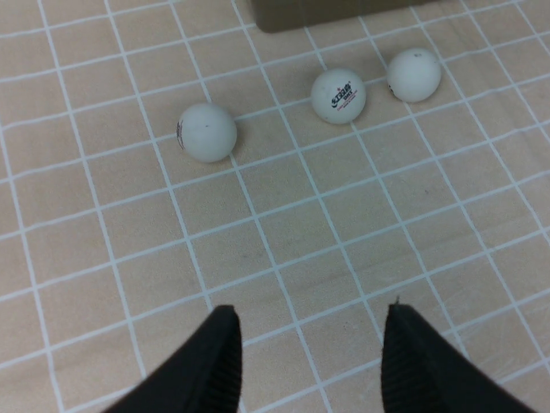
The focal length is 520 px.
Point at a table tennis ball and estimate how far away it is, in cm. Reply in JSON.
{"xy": [338, 88], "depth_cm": 35.9}
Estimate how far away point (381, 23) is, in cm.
43.4
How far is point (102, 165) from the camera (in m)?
0.36
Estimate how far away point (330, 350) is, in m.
0.33
